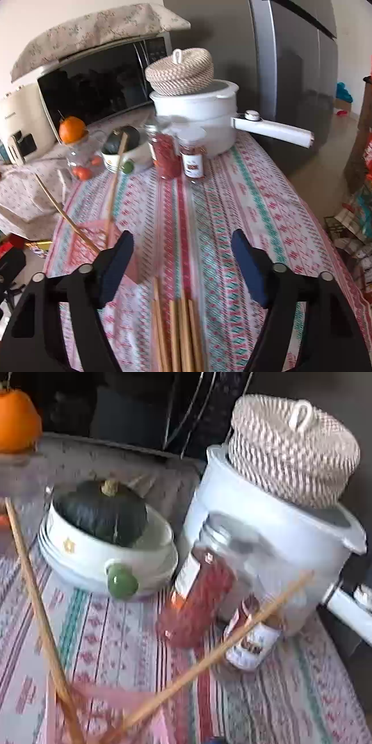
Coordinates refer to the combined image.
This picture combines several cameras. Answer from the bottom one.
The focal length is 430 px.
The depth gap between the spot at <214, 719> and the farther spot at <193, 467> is 33.9 centimeters.
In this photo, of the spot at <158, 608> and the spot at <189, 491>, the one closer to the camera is the spot at <158, 608>.
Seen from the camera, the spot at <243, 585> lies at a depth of 45.2 centimeters.
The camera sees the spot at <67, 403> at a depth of 54.9 centimeters.
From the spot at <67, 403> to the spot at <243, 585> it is 33.6 centimeters.
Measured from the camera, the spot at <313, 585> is 51.7 centimeters away.
